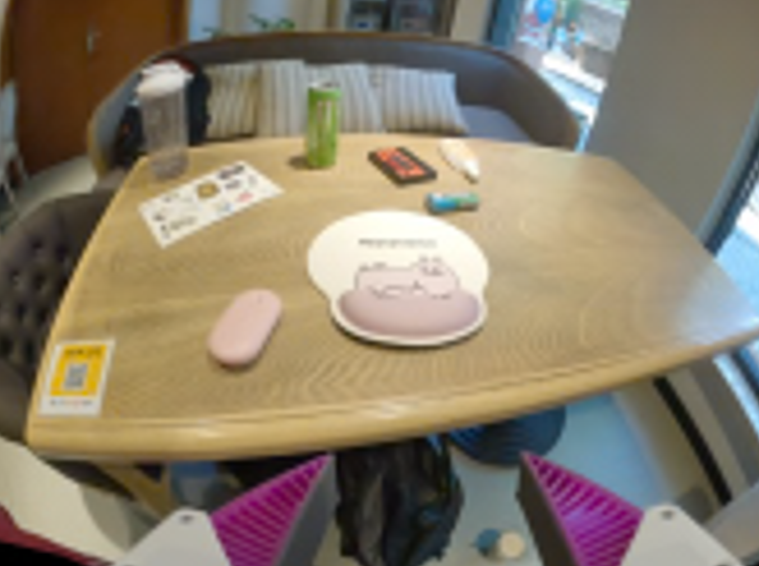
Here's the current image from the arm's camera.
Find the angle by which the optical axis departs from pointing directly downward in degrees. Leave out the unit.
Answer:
47
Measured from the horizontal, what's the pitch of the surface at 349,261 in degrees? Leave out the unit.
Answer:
1
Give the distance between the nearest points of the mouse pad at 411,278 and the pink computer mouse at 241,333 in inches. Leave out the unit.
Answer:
2.2
